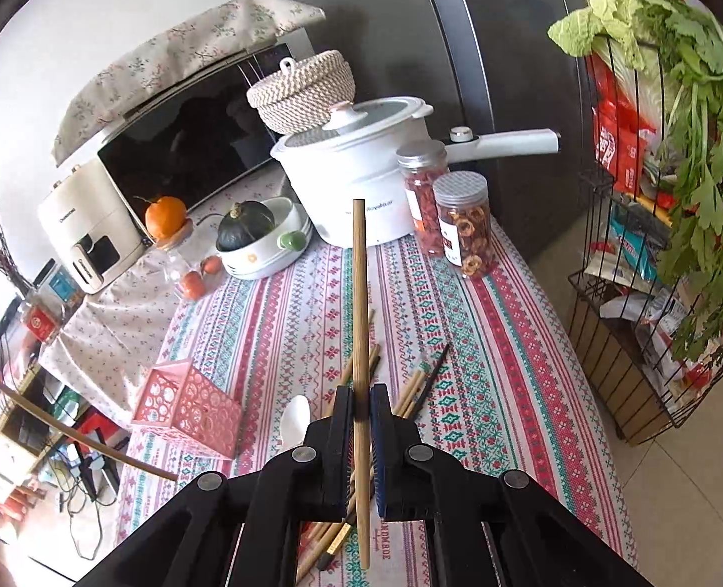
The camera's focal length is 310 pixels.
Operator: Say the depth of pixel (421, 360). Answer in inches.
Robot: about 11.9 inches
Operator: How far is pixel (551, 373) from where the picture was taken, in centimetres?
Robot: about 23.6 centimetres
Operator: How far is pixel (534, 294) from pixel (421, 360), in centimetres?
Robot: about 15.1 centimetres
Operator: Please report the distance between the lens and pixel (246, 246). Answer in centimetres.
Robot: about 43.3 centimetres
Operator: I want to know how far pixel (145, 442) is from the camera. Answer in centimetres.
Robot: about 32.3 centimetres
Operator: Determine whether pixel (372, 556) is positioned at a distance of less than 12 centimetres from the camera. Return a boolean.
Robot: false
